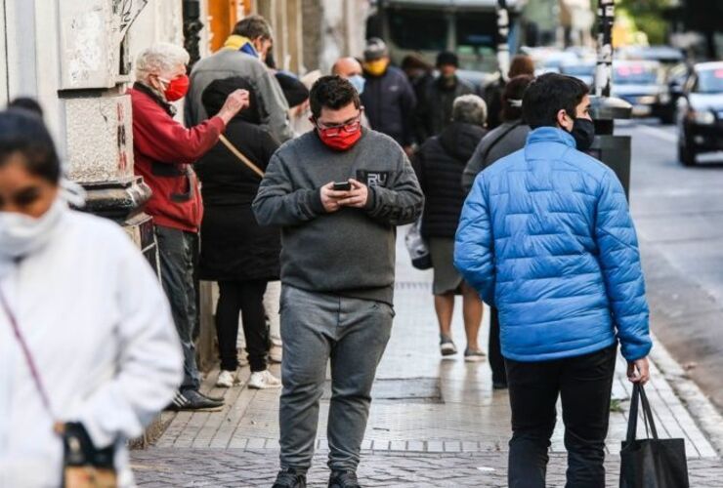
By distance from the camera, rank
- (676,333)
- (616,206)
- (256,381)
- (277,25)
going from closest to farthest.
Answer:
(616,206)
(256,381)
(676,333)
(277,25)

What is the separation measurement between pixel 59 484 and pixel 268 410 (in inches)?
229

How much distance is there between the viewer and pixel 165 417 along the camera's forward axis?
9109 millimetres

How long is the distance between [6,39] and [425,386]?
356 centimetres

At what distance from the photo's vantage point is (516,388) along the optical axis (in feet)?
20.3

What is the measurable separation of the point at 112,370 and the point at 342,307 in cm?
329

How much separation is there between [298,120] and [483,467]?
582 cm

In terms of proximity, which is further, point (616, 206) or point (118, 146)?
point (118, 146)

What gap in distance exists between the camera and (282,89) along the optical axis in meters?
12.2

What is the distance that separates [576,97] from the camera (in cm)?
630

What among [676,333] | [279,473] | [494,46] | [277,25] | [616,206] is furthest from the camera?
[494,46]

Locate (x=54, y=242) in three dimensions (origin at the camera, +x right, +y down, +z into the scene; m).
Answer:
(-0.62, 0.00, 3.68)

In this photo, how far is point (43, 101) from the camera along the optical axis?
7898 mm

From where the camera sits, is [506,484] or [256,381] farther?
[256,381]

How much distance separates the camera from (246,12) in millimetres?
15781

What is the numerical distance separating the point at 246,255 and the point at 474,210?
3819mm

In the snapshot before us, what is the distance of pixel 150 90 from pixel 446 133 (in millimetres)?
2544

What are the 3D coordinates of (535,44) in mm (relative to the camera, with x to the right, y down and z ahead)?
(3434, -3934, 35875)

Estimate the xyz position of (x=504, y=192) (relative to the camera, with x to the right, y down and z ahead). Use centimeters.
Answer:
(48, -17, 615)

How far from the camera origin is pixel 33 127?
363cm

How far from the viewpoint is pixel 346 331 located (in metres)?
7.11

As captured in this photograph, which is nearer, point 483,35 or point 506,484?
point 506,484

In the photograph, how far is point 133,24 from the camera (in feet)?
31.7
